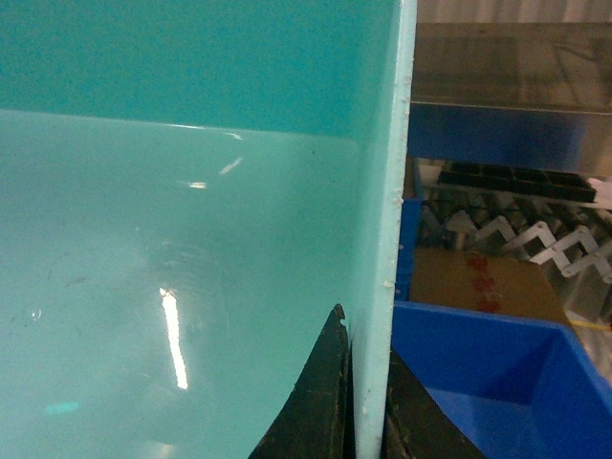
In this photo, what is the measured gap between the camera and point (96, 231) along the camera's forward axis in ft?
0.619

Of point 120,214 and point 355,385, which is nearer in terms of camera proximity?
point 355,385

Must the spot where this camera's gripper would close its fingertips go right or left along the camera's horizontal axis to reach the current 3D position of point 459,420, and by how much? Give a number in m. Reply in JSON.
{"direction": "right", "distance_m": 0.282}

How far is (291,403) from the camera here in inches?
2.66

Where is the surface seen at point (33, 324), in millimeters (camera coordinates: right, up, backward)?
(-129, -40, -176)

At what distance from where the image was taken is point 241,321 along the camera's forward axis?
6.69 inches

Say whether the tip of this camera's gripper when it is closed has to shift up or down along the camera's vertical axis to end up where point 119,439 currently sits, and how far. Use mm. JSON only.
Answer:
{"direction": "down", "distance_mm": 60}

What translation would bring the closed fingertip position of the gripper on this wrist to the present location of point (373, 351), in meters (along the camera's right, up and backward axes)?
(0.002, 0.001, 0.027)

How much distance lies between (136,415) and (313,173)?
132 millimetres

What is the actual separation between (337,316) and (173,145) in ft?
0.484

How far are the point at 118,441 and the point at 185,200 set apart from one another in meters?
0.108

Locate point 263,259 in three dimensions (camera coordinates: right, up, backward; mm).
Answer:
(-24, -10, -179)

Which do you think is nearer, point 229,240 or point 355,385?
point 355,385

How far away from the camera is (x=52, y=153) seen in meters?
0.200

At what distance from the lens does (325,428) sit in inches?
2.49

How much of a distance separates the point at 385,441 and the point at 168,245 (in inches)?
5.73

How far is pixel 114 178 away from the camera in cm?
19.5

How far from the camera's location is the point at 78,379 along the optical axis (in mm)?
167

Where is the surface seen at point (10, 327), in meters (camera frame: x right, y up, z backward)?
(-0.140, -0.041, -0.176)

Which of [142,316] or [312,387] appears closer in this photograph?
[312,387]

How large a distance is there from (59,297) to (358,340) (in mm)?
162

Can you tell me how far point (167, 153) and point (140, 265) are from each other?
5.9cm

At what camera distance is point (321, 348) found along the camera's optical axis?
8.0cm

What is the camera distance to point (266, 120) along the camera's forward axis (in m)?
0.192

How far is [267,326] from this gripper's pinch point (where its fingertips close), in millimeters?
76
